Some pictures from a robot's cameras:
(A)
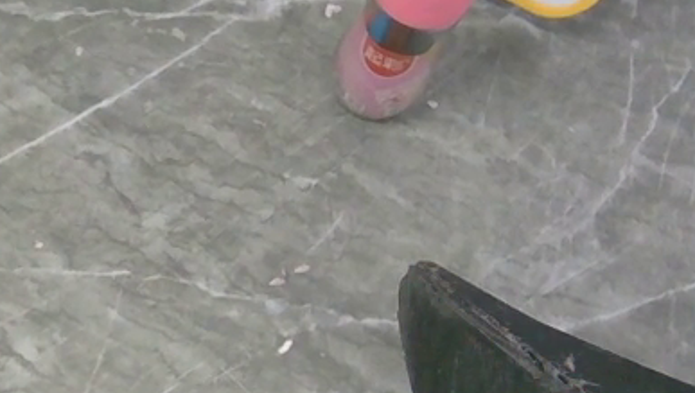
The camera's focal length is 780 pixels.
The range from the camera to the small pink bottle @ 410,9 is 0.323 m.
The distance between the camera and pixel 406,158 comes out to 0.419 m.
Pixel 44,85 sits 0.388 m from the camera.
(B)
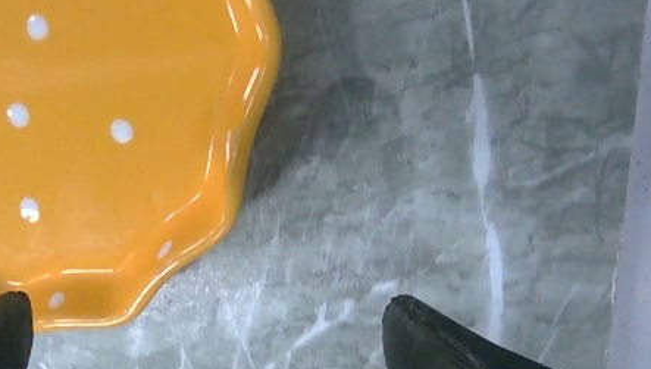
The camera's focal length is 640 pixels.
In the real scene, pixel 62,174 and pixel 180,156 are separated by 0.044 m, point to point.
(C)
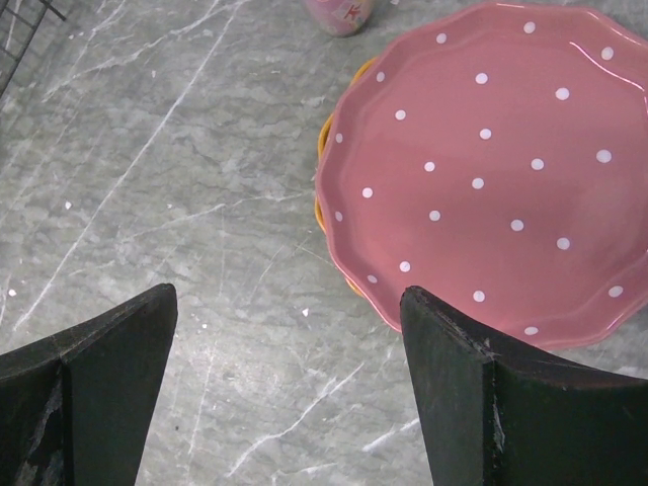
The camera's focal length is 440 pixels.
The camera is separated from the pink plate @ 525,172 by 0.248 m.
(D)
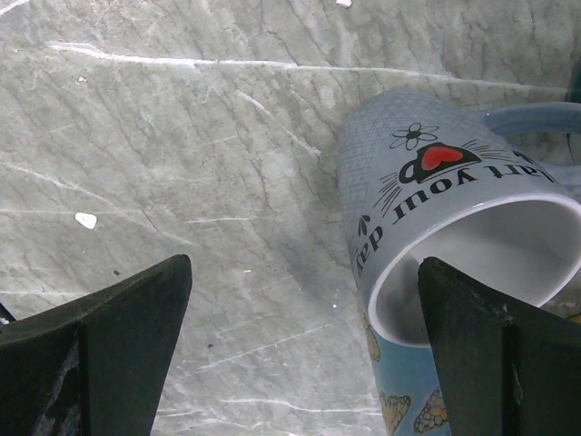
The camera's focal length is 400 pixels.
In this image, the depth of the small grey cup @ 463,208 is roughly 0.101 m.
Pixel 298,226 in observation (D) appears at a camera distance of 0.208 m.
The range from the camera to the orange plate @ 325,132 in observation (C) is 0.282 m.
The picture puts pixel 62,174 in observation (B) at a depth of 0.205 m.
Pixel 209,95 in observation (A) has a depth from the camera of 0.407 m.
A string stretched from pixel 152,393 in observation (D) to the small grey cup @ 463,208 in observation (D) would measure 0.104 m.
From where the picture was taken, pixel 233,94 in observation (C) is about 0.326 m away.
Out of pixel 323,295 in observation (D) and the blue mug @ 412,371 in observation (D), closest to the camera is the blue mug @ 412,371 in observation (D).
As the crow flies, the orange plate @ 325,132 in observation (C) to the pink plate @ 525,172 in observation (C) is 0.121 m.
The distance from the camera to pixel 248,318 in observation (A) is 0.374 m.
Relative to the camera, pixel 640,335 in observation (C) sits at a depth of 0.259 m.
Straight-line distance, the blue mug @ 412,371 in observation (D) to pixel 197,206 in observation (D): 0.126 m.
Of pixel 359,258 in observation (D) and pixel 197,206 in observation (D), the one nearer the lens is pixel 359,258 in observation (D).
